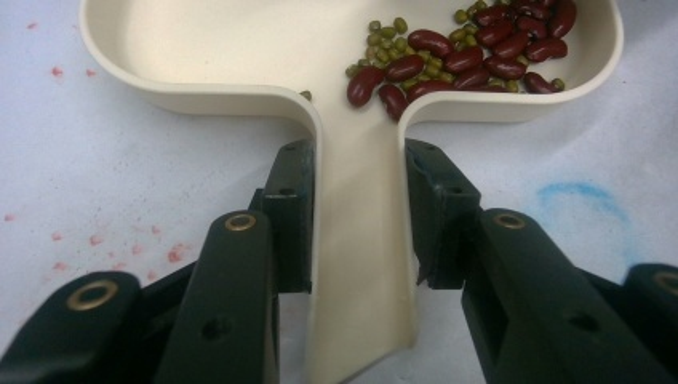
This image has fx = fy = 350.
What is the depth value of the beans at pixel [456, 55]? I need it in inches. It's roughly 4.6 inches from the lens.
Length of the straight line joining the beans at pixel [456, 55] and the point at [358, 36]? I need it in inches. Around 1.4 inches, point to point.
Camera distance of the point at [416, 282]? I need it in inches. 3.7 inches from the camera.
Estimate how far from the lens the point at [330, 136] is. I need it in inches. Looks like 4.4 inches.
How far is the point at [416, 282] to the point at [509, 204]? I need it in inches. That's roughly 1.8 inches.
I want to know how far the point at [358, 36] is from the camera. I need it in inches. Its depth is about 5.0 inches.
please estimate depth for the point at [152, 272]
I need it in inches. Roughly 4.3 inches from the viewpoint.
Report the depth value at the point at [509, 204]. I need it in inches. 4.6 inches or so.
